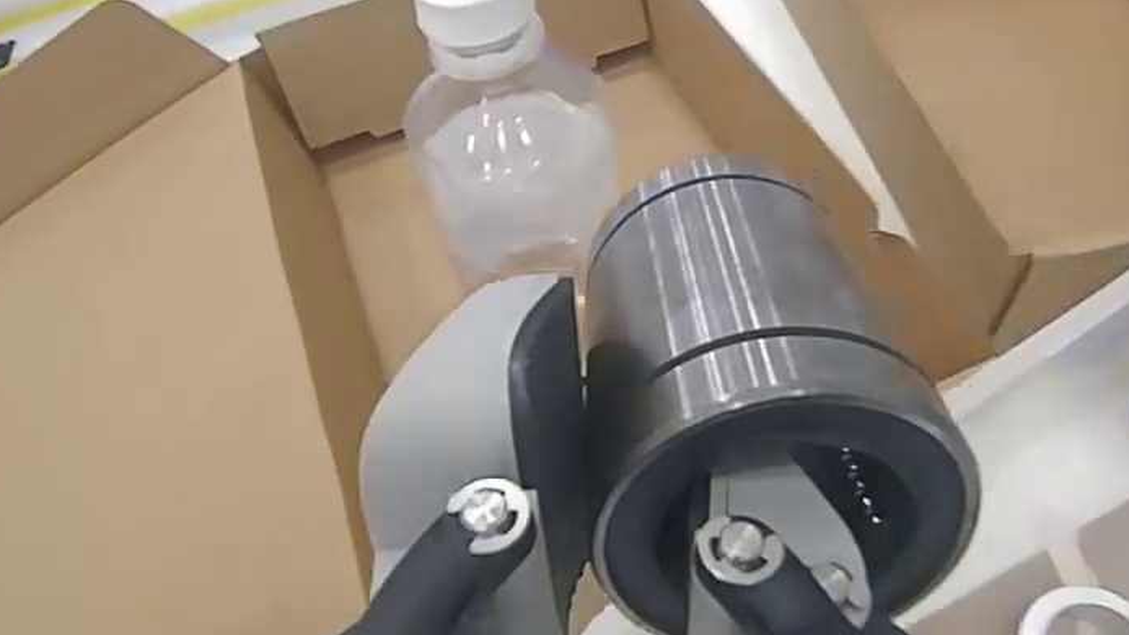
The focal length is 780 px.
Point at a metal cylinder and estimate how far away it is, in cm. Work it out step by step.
Position in the image: (735, 336)
Endpoints: (588, 411), (918, 369)
Size in pixels = sqrt((918 - 588)^2 + (411 - 369)^2) = 333 px
Real size ≈ 4.8 cm
Depth = focal length * real size / size in pixels = 780 * 4.8 / 333 = 11.2 cm
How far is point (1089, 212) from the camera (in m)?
0.367
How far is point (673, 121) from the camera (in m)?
0.423
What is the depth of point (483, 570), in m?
0.087
